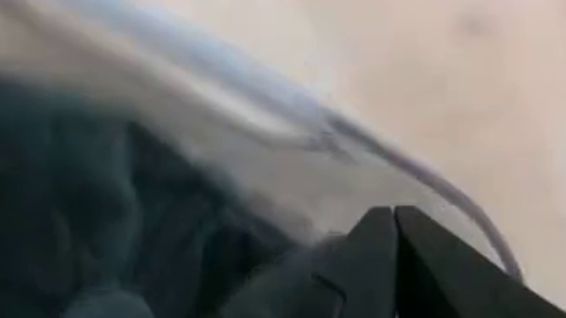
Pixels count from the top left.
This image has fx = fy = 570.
Q: Give me the range from the camera to the spot at [169, 215].
A: 18.5 centimeters
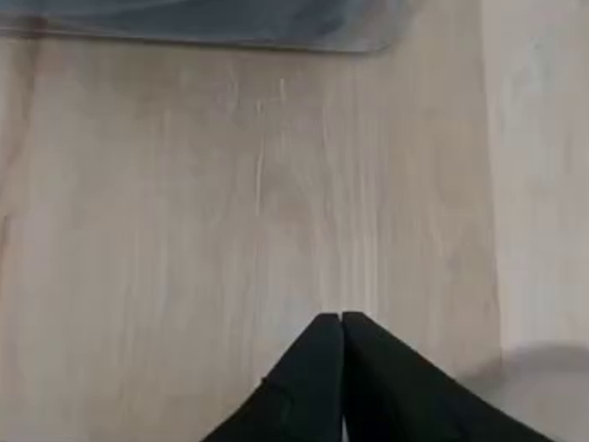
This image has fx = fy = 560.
Q: Give me the range from the camera to the spot at [305, 179].
A: 22.1 centimeters
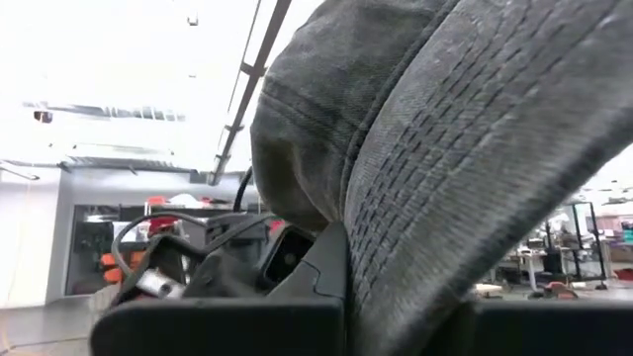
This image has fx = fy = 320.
Q: Give me the range from the camera to the spot at [270, 262].
A: 23.9 centimeters
